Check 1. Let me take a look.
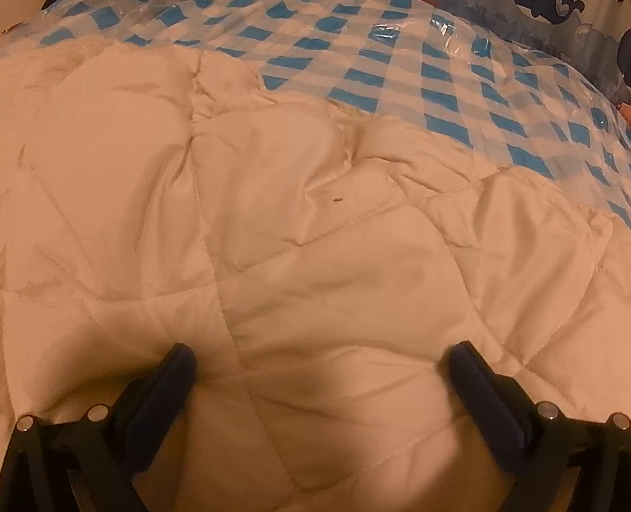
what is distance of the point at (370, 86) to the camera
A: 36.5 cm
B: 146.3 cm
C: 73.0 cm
A
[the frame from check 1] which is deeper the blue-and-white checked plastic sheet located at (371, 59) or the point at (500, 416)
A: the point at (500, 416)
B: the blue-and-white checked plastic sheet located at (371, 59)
B
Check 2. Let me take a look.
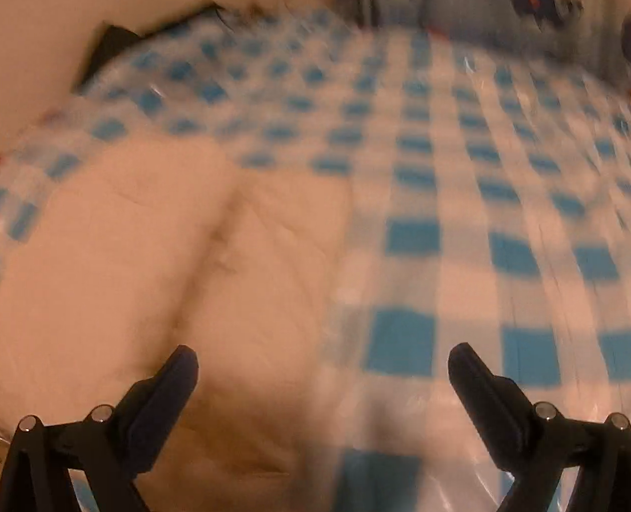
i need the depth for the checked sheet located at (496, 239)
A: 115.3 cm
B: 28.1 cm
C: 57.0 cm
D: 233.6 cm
B
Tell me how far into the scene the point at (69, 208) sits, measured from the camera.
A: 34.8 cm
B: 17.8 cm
B
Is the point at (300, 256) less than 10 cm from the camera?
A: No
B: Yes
A
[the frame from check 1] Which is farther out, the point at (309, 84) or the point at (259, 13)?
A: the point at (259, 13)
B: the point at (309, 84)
A
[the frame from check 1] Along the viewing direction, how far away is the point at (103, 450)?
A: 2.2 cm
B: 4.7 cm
B
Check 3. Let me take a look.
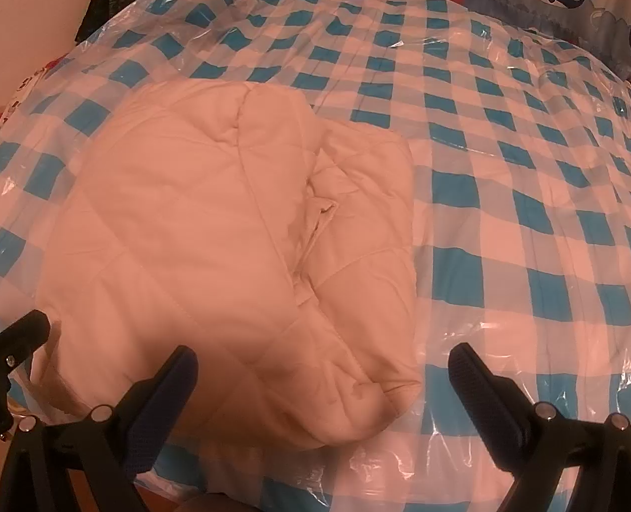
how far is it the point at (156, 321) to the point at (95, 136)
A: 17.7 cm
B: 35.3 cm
B
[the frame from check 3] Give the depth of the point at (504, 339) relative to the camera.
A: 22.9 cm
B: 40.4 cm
A
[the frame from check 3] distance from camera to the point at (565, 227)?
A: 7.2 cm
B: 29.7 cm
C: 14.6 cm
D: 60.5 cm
B
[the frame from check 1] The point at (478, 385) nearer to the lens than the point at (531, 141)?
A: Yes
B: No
A
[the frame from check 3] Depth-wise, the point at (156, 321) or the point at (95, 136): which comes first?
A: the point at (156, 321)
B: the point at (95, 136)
A
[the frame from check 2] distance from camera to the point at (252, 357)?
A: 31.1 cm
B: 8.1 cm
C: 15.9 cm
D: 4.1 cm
C
